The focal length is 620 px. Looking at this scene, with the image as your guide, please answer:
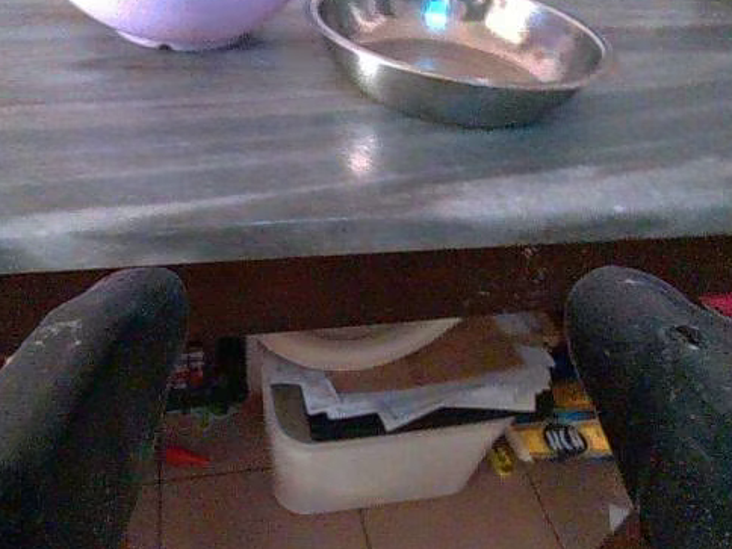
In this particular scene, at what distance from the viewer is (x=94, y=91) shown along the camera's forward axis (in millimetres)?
255

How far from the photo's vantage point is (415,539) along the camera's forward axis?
86.9 cm

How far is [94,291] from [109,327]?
1.2 centimetres

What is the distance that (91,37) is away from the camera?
29.7 centimetres

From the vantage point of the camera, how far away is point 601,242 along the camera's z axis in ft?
0.792

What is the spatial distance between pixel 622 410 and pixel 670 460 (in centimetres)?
1.2

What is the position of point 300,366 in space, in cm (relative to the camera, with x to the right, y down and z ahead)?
(-7.6, 10.7, 71.0)

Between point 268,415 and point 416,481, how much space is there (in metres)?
0.254

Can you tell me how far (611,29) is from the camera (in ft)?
1.313

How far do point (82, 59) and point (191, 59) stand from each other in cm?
4.9

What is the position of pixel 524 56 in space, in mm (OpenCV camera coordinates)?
(80, -110, 312)

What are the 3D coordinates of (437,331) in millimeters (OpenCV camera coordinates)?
(86, 69, 740)

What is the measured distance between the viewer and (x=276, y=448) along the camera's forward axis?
0.743 m

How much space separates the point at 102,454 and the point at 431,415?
0.701m

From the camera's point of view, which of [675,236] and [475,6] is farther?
[475,6]

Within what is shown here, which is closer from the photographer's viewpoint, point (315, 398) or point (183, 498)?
point (315, 398)

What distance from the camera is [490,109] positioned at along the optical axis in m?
0.253

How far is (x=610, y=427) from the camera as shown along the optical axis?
0.089m

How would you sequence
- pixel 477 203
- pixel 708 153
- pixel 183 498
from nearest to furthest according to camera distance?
pixel 477 203, pixel 708 153, pixel 183 498

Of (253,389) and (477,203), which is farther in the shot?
(253,389)

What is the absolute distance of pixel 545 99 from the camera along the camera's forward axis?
0.251 m

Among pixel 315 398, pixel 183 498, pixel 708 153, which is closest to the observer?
pixel 708 153
